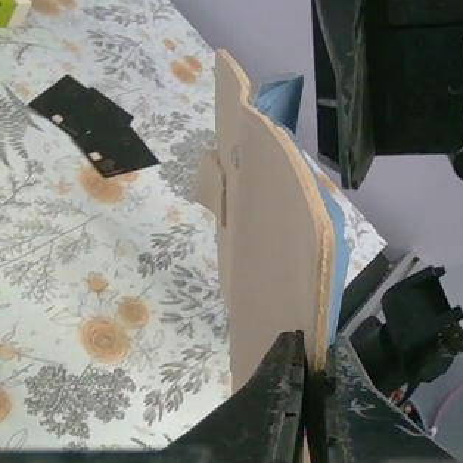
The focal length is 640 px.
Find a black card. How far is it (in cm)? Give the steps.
Position in the image: (72, 103)
Endpoints: (53, 85), (141, 169)
Size in pixels = √((141 - 53)² + (169 - 85)²) = 122 px
Actual size ≈ 12.1 cm
Depth = focal length · actual size / size in pixels = 640 · 12.1 / 122 = 63.5 cm
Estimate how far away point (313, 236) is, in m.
0.125
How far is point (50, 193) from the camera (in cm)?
55.1
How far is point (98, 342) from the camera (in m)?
0.493
